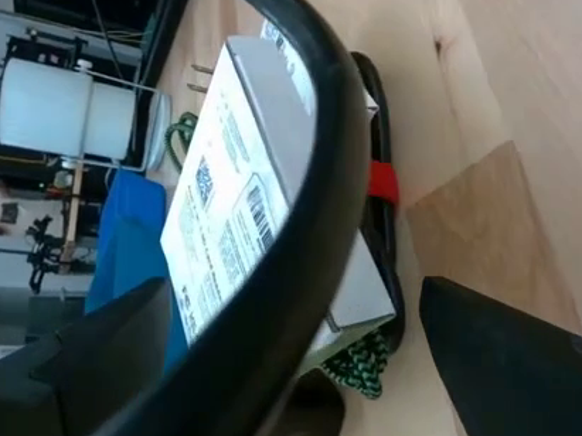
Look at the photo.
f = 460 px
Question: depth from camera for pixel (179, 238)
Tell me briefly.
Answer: That's 18 centimeters.

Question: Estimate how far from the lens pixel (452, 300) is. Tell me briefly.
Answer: Its depth is about 9 centimeters.

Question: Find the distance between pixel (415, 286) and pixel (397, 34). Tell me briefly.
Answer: That's roughly 10 centimeters.

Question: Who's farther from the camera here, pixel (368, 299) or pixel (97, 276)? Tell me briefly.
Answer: Probably pixel (97, 276).

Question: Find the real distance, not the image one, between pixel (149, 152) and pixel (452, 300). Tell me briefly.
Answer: Estimated: 57 centimeters.

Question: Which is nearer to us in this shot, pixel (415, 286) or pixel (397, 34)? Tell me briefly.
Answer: The closer one is pixel (415, 286).

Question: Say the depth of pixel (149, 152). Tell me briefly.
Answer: Approximately 60 centimeters.

